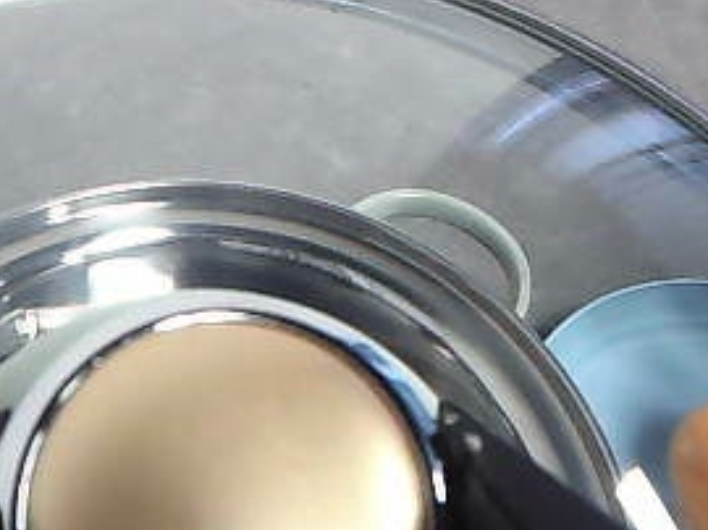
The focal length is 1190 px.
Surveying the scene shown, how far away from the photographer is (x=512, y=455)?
0.393 ft

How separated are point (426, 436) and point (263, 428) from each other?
0.054 feet

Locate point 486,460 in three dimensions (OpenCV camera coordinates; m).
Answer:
(0.013, 0.019, 0.118)

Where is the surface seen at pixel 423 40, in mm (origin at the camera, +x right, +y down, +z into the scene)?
(12, -38, 204)

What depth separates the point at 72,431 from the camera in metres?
0.109

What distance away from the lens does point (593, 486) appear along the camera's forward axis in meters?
0.185

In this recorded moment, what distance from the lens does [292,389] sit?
4.49 inches

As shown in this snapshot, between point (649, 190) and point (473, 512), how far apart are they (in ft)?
0.313

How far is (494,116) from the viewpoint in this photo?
0.206 meters

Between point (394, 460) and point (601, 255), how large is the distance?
44.3cm

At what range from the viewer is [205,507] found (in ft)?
0.354

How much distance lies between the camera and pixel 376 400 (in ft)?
0.380

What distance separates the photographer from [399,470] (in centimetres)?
11.3

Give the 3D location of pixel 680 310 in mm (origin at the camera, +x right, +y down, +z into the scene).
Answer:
(129, 18, 496)

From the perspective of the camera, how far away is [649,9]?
69.4cm
